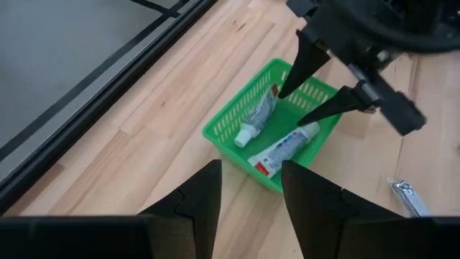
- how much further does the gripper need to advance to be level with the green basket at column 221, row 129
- 16.9 cm
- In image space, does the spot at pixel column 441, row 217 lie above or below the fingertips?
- below
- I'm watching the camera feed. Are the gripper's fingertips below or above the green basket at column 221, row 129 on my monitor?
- below
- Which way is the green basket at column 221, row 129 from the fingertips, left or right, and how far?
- left by 2.4 cm
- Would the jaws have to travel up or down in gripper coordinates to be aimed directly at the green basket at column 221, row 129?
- down
